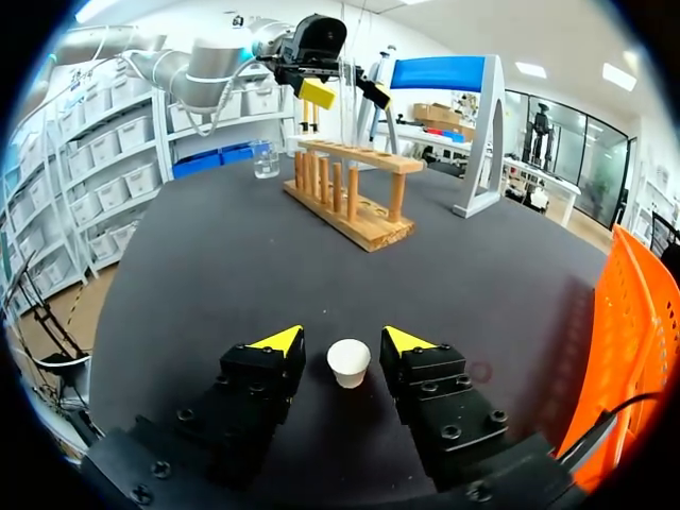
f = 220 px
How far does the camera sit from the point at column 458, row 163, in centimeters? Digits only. 295.6
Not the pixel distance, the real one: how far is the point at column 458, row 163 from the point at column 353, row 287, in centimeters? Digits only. 354.3
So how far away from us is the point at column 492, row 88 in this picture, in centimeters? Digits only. 20.7
